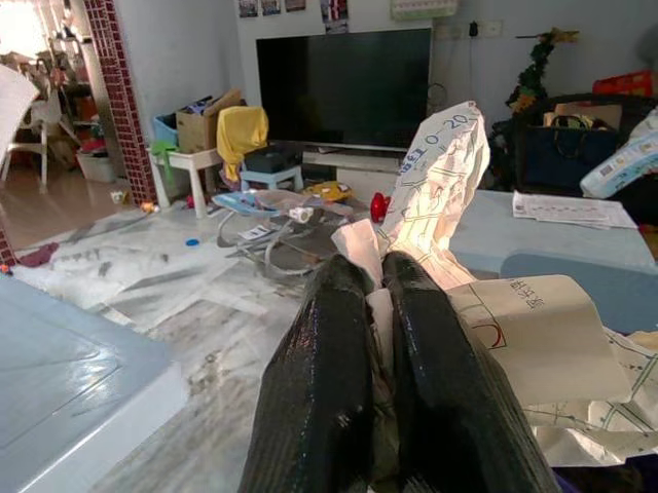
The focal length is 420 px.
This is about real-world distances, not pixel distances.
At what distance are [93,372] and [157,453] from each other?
2.904ft

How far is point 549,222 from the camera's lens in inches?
44.51

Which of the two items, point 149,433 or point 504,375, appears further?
point 149,433

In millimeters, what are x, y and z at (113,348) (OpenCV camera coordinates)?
(-175, 89, 342)

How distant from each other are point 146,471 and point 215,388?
0.915ft

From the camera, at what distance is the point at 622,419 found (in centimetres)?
7.7

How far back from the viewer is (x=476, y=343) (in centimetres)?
6.3

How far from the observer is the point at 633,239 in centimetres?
101.5

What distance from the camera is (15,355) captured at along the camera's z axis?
34.3cm

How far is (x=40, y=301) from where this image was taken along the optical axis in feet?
1.363

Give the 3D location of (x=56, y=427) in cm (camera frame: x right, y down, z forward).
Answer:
(-17.6, 12.2, 27.2)

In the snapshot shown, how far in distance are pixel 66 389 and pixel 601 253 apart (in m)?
1.056

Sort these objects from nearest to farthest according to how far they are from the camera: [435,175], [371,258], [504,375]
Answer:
[504,375], [371,258], [435,175]

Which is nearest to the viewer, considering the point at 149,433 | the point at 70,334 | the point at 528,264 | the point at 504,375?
the point at 504,375

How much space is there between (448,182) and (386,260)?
0.043 metres

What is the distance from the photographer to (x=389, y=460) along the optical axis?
6.5 centimetres

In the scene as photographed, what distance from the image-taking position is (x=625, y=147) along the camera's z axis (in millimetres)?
1401

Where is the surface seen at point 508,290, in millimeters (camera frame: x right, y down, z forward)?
(38, 10, 87)

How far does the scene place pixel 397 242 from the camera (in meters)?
0.105

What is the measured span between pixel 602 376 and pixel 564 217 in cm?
124.9

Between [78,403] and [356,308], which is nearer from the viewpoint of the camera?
[356,308]

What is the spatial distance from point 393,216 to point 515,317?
42mm

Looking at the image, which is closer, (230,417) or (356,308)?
(356,308)
